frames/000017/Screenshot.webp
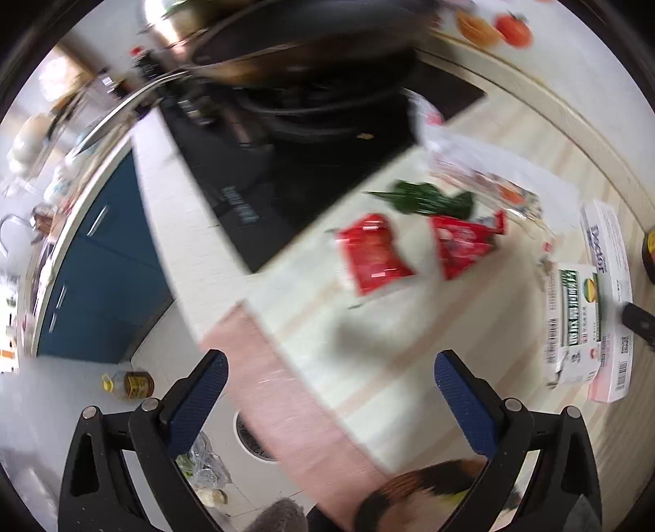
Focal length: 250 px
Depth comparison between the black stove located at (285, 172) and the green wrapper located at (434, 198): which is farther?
The black stove
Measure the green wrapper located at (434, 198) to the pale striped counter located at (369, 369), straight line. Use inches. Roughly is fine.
6in
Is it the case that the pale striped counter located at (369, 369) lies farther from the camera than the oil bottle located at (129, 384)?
No
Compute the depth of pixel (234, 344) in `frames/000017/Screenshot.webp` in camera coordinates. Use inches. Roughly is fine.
9in
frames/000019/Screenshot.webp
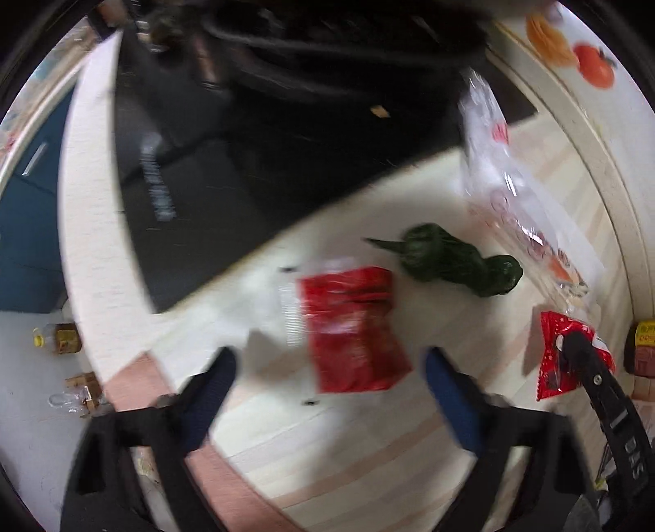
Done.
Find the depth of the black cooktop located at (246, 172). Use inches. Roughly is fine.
6in
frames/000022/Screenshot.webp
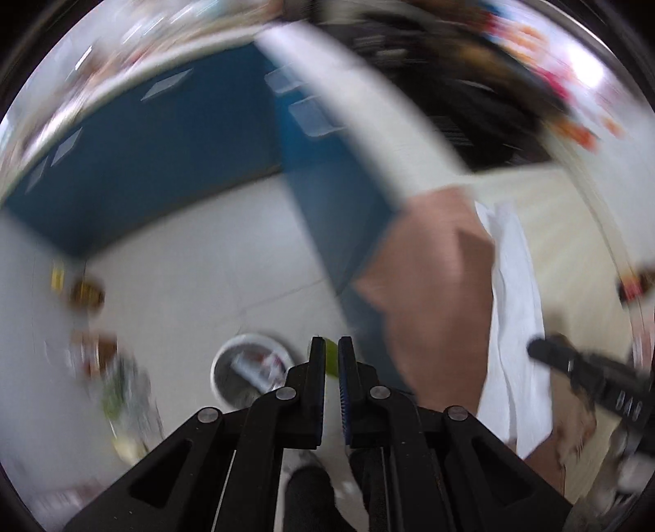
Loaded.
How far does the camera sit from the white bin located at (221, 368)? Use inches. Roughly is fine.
27in
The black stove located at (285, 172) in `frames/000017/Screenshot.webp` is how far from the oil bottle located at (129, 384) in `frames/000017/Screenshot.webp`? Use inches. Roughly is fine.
58in
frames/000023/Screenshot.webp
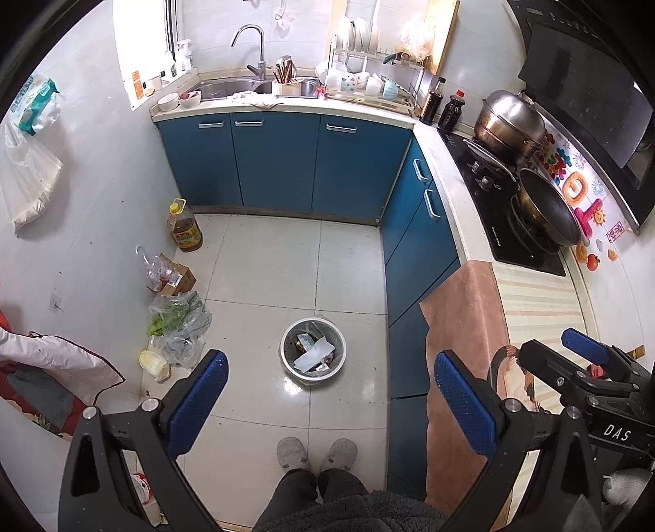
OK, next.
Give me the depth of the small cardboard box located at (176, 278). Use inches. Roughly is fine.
43in
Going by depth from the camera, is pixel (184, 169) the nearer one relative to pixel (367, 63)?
No
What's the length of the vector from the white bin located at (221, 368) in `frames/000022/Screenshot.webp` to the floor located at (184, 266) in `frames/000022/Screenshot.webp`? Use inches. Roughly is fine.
22in
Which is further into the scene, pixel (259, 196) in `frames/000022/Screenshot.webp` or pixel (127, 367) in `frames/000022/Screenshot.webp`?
Pixel (259, 196) in `frames/000022/Screenshot.webp`
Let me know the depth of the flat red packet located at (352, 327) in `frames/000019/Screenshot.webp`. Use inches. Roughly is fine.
5in
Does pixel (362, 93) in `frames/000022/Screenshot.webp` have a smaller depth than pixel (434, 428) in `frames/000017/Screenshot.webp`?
No
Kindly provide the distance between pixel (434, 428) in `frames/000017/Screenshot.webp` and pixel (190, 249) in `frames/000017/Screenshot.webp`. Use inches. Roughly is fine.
13in
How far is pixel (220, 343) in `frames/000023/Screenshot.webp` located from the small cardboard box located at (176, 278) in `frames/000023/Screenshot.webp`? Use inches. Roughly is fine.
16in
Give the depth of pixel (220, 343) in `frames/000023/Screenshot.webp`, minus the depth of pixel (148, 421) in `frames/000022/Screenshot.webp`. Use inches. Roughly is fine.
16in
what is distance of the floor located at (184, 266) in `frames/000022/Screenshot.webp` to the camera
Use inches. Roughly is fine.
40in
